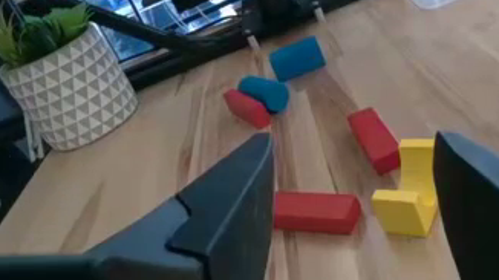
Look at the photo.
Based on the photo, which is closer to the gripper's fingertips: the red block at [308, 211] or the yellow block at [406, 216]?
the yellow block
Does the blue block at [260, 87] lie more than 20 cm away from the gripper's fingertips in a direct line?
yes
